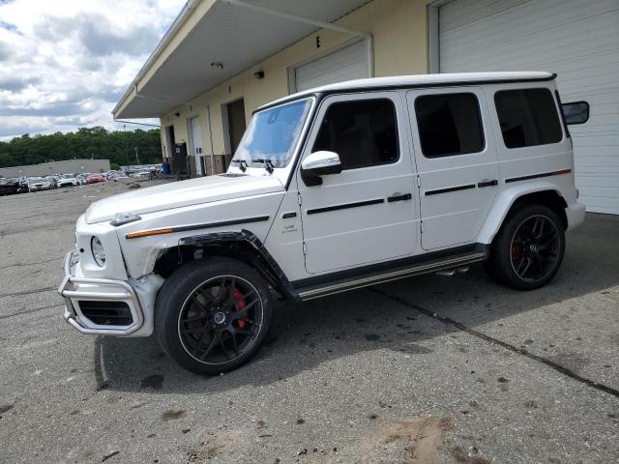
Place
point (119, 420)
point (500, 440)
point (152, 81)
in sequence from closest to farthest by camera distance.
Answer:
point (500, 440) → point (119, 420) → point (152, 81)

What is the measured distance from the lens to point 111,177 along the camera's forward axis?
5403 centimetres

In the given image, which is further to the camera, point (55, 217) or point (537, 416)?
point (55, 217)

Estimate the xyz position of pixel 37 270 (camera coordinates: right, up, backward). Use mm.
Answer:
(-4353, -611, -7109)

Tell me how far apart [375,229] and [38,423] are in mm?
2725

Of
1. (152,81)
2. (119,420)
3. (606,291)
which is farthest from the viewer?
(152,81)

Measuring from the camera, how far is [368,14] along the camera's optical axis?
10.7 meters

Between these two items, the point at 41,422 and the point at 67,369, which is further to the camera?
the point at 67,369

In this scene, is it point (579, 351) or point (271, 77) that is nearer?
point (579, 351)

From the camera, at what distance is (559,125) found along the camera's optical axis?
4430 millimetres

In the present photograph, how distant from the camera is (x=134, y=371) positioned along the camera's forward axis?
11.2ft

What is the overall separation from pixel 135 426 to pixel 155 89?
21.7 meters

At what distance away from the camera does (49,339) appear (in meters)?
4.16

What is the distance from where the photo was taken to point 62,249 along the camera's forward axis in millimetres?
8594

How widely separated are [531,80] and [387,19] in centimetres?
678

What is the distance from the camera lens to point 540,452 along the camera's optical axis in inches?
88.0

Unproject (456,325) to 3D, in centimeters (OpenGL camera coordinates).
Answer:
(126, -80, -380)

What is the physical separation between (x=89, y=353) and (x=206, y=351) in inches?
51.1

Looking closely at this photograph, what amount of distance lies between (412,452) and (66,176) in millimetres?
56782

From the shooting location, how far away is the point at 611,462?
2143 mm

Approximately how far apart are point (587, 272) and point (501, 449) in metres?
3.39

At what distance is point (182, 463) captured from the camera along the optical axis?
2.35m

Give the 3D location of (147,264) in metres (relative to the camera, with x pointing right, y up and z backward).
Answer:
(-1.11, -0.22, -3.04)
